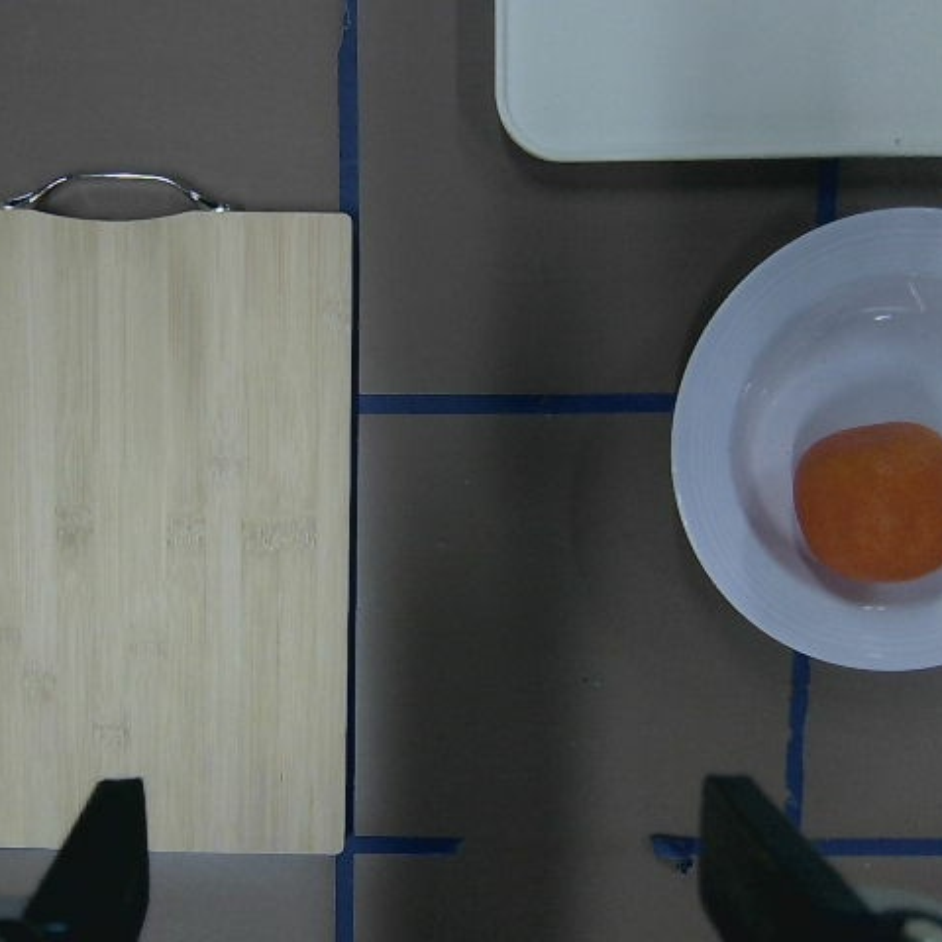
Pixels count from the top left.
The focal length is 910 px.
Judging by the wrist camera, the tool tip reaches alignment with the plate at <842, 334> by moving up.
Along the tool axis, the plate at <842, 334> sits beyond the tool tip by 31 centimeters.
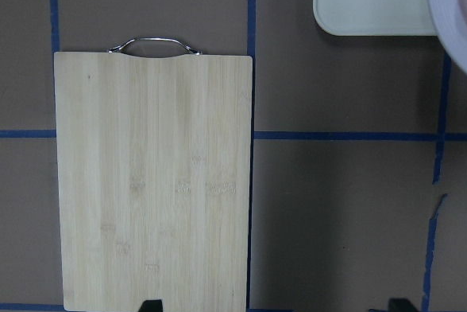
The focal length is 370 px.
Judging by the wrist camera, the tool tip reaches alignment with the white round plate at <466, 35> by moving up.
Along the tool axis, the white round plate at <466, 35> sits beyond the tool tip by 19 centimeters.
